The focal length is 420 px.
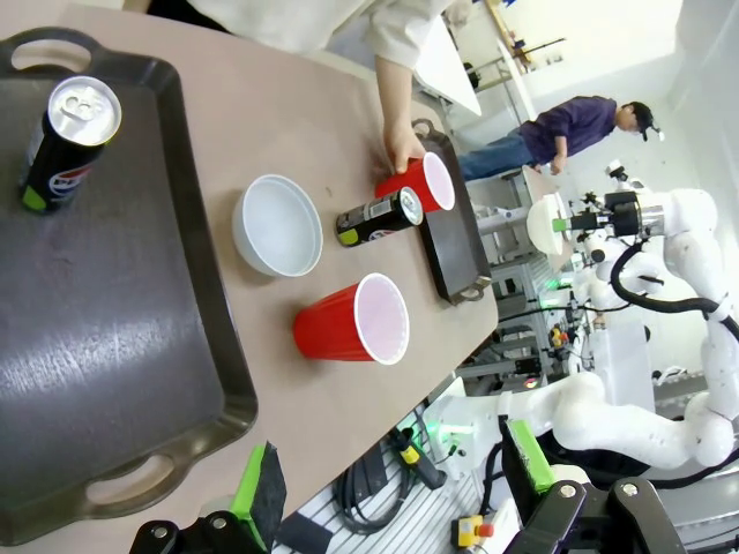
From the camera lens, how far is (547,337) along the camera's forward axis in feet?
8.360

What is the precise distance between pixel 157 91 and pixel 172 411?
1.059 feet

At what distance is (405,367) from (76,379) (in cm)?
49.2

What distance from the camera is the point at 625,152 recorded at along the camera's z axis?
11.218 feet

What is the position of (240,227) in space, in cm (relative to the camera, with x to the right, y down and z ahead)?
(-11.8, -5.7, 40.0)

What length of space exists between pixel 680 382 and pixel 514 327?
1777mm

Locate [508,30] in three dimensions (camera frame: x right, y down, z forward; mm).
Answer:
(1424, -2459, 3342)

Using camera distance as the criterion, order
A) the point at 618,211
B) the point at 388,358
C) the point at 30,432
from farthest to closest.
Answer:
1. the point at 618,211
2. the point at 388,358
3. the point at 30,432

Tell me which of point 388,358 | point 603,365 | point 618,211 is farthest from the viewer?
point 603,365

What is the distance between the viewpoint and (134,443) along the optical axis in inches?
11.72

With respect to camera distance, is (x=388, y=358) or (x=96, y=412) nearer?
(x=96, y=412)

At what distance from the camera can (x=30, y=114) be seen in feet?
0.837

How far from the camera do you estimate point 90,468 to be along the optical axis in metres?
0.258

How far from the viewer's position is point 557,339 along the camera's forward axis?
2552 millimetres

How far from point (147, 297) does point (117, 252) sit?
0.049 metres

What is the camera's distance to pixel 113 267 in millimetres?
317

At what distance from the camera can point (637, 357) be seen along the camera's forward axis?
2254 mm

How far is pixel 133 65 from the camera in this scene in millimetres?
336

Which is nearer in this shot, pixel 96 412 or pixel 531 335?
pixel 96 412

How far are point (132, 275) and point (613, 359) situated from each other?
2765mm

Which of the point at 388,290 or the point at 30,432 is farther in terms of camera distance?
the point at 388,290

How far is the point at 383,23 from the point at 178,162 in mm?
450

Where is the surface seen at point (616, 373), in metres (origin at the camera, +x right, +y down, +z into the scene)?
(1.615, 0.553, 2.275)
